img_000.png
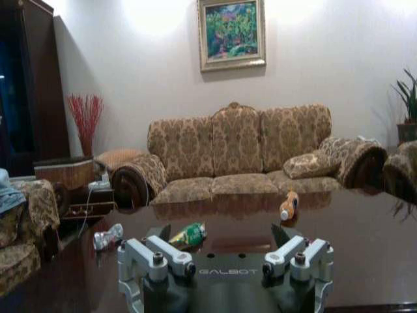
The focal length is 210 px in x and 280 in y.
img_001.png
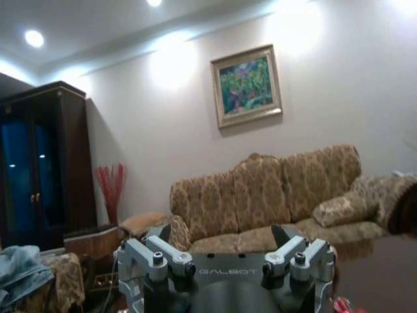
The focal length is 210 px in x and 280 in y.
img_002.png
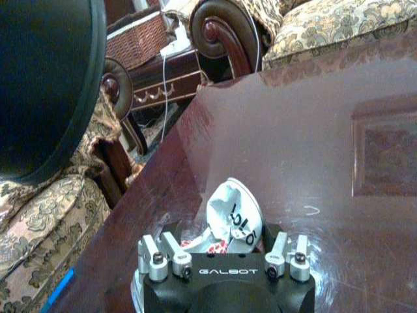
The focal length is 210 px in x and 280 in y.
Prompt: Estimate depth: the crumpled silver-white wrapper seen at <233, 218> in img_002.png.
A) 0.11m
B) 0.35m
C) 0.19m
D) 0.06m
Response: C) 0.19m

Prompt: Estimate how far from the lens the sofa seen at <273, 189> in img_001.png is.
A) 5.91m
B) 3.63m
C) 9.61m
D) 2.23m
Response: D) 2.23m

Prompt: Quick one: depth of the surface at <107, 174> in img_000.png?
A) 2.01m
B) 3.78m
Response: A) 2.01m

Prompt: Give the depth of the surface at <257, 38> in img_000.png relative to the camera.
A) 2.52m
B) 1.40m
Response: A) 2.52m

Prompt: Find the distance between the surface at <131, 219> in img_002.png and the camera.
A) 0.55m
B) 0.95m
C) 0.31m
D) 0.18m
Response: C) 0.31m

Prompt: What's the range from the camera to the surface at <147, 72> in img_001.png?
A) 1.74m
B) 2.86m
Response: B) 2.86m

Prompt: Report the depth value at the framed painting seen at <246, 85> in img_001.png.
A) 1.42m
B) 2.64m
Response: B) 2.64m

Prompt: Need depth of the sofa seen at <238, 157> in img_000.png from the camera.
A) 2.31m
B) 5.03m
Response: A) 2.31m

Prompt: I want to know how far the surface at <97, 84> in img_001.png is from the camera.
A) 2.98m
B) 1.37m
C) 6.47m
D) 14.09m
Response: A) 2.98m

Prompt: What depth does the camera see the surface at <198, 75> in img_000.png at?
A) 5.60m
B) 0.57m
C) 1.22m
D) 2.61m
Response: D) 2.61m

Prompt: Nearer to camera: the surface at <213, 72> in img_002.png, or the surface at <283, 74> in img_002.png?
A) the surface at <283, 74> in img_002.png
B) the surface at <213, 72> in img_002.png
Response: A) the surface at <283, 74> in img_002.png

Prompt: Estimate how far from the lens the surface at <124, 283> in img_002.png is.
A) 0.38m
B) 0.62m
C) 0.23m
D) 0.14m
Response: C) 0.23m

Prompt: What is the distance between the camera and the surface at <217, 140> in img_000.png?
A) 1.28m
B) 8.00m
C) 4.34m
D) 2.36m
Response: D) 2.36m

